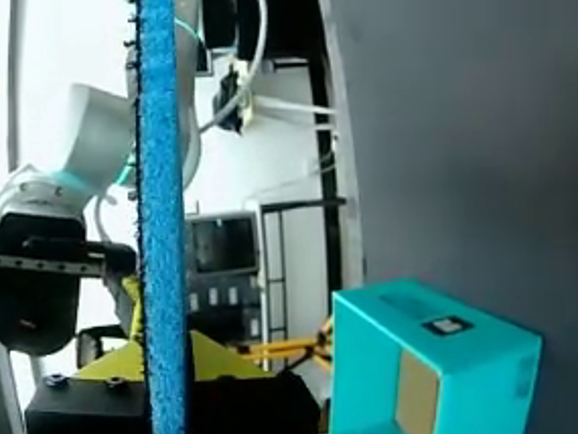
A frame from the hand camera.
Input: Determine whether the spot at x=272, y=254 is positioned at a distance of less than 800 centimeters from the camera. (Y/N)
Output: Y
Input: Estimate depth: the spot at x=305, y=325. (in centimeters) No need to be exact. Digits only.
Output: 338
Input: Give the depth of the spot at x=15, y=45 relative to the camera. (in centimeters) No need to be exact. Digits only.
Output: 269
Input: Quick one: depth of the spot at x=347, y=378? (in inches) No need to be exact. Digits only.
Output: 30
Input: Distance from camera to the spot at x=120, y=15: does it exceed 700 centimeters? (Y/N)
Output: N
